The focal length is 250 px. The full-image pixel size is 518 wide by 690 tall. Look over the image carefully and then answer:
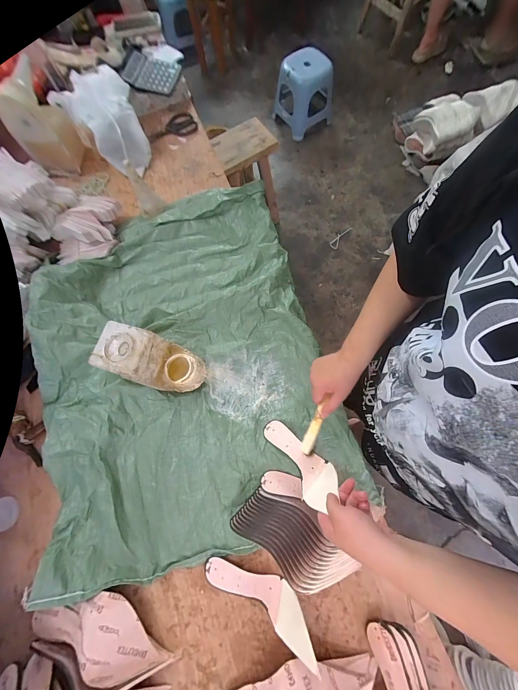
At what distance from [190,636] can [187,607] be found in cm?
4.4

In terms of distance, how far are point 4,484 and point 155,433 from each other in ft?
1.107

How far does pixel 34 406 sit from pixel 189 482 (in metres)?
0.407

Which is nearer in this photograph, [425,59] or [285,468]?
[285,468]

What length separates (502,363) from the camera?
0.180 meters

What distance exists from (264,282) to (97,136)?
0.595m

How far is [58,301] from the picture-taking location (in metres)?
0.587

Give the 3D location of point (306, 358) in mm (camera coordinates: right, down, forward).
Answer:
(109, 30, 584)

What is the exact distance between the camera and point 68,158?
0.710 m

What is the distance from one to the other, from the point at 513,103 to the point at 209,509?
2060mm

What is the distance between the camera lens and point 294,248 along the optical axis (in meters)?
1.445

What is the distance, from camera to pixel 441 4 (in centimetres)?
123.5

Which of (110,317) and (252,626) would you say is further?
(110,317)

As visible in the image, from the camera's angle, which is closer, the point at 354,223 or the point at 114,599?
the point at 114,599

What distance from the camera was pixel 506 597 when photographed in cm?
24.8

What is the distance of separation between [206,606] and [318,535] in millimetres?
261

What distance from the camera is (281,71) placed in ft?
4.099

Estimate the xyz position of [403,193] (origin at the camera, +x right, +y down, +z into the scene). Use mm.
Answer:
(841, -883, 1482)

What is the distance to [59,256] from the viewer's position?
0.664 m

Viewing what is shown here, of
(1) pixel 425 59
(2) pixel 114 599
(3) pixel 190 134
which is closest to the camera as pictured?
(2) pixel 114 599

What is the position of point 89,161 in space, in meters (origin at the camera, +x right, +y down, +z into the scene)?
(-0.514, -0.556, 0.770)

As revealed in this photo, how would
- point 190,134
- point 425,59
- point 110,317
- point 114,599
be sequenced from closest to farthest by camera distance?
point 114,599 < point 110,317 < point 190,134 < point 425,59

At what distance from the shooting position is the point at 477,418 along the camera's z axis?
0.213 metres
